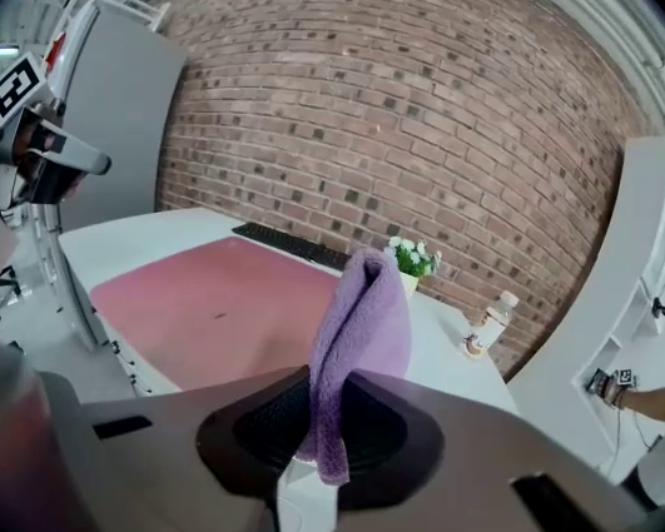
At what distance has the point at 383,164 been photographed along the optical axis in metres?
0.594

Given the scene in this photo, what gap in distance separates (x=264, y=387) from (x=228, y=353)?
19.6 centimetres

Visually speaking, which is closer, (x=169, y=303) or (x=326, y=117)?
(x=169, y=303)

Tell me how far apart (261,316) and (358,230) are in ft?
1.596

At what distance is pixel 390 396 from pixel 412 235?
66.3 centimetres

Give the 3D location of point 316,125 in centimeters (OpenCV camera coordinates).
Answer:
(-5.6, -50.0, 58.6)

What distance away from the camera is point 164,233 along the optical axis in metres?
0.438

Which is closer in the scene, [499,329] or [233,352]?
[233,352]

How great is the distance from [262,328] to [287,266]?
24.7 cm

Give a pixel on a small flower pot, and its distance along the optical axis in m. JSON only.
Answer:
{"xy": [410, 260], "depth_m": 0.516}

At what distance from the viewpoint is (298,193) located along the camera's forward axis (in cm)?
67.9

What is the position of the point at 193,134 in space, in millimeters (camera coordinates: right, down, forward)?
(-642, -620, 660)

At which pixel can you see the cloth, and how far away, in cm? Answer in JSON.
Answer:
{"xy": [361, 328], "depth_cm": 9.2}

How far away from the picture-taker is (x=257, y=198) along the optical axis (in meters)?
0.713

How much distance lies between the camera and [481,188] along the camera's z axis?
21.52 inches

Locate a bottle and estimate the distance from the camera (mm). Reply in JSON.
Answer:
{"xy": [485, 322], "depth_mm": 356}

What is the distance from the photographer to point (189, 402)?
50mm

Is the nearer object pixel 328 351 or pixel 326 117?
pixel 328 351

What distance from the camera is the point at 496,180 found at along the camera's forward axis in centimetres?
52.5

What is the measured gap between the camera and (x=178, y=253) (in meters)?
0.378
